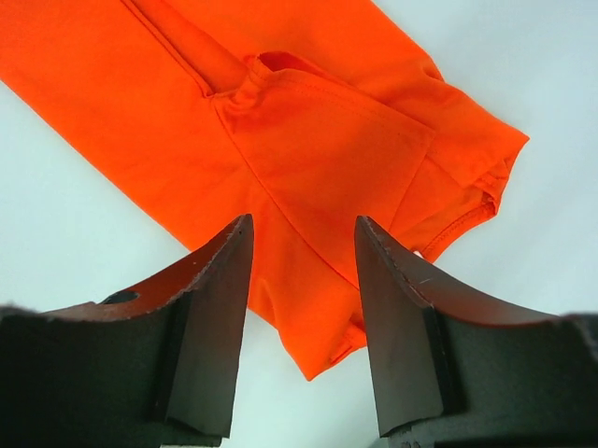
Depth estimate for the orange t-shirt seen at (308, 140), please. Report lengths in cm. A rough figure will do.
I'd say 29 cm.
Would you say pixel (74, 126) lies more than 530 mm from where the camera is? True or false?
False
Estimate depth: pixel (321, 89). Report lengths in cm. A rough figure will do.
Its depth is about 28 cm.
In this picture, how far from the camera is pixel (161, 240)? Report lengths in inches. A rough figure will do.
Pixel (161, 240) sits about 11 in away.
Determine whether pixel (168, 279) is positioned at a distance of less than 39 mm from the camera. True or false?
False
